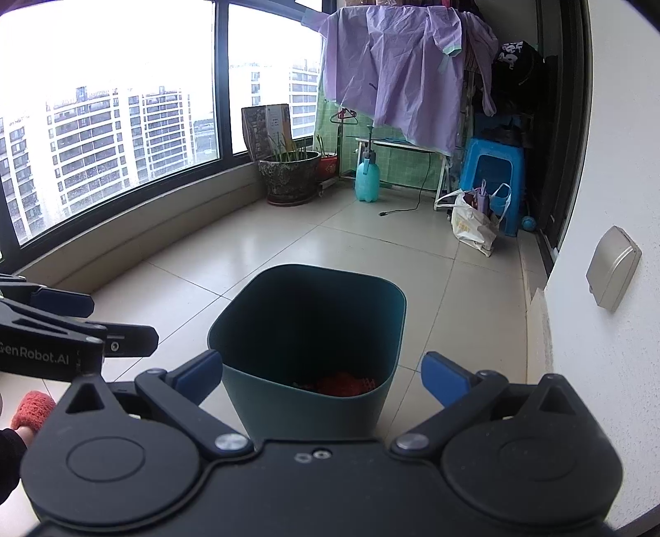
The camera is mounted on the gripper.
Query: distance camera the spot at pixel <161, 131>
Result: 101.5 cm.
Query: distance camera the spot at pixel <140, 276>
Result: 91.8 cm.
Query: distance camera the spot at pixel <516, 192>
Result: 111.1 cm.
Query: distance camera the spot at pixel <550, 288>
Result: 64.1 cm.
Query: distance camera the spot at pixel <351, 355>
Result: 51.2 cm.
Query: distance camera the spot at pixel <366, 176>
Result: 145.3 cm.
